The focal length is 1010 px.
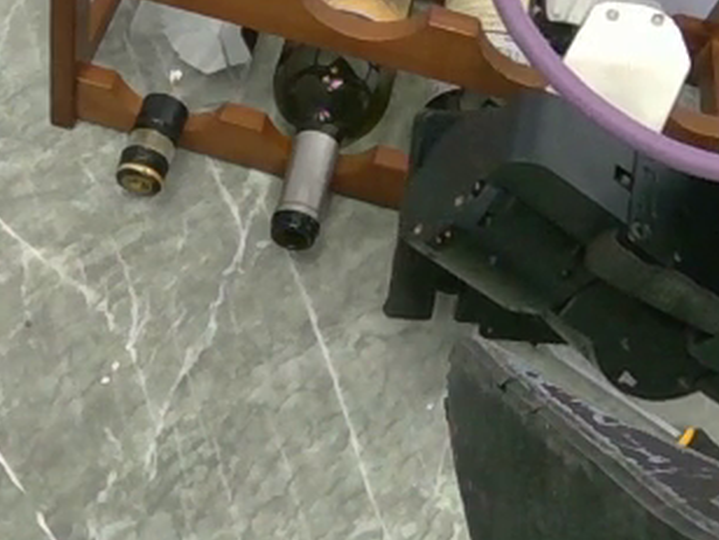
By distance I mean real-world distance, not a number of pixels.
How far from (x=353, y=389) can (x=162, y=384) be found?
0.107 m

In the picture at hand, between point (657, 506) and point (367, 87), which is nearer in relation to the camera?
point (657, 506)

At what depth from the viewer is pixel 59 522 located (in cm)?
48.5

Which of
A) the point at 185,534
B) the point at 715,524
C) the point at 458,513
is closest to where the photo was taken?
the point at 715,524

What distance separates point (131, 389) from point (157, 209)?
0.123m

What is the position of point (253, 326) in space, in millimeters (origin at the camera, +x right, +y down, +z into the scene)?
(-62, 32, 575)

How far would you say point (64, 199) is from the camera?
1.937 feet

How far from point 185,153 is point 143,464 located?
0.212m

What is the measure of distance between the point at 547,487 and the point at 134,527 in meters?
0.416

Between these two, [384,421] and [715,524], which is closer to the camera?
[715,524]

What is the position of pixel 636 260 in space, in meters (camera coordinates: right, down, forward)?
(0.086, -0.003, 0.338)

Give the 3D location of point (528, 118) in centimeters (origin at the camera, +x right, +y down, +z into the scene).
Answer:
(5.3, -4.9, 33.6)

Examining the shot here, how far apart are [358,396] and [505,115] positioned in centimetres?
25.8

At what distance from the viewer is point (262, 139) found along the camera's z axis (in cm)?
61.4

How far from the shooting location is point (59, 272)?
1.845 feet

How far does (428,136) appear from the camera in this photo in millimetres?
445

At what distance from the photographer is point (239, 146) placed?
623mm

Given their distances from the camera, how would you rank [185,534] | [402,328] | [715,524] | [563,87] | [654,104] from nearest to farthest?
[715,524] → [563,87] → [654,104] → [185,534] → [402,328]

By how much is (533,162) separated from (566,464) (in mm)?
227

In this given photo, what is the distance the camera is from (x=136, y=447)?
0.516 m

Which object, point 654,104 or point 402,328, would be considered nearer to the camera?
point 654,104

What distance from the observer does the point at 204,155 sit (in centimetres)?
63.6

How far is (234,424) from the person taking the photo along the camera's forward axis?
0.539 meters
